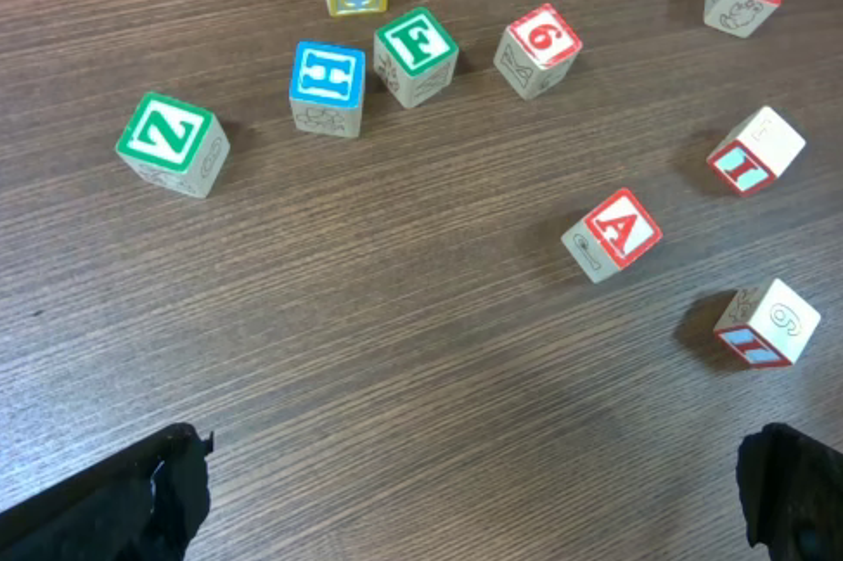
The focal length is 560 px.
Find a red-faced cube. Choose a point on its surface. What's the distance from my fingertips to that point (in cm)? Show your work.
Where the fingertips would meet: at (479, 452), depth ~ 9.5 cm
Red-faced cube: at (615, 232), depth ~ 25.5 cm
Forward = object depth - fingertip depth = 25.5 - 9.5 = 16.0 cm
Right of the fingertips ~ 6.0 cm
Down from the fingertips ~ -4.3 cm
Distance = sqrt(forward**2 + right**2 + down**2) = sqrt(16.0**2 + 6.0**2 + (-4.3)**2) = 17.6 cm
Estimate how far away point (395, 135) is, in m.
0.28
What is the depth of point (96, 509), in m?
0.07
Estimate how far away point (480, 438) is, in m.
0.25
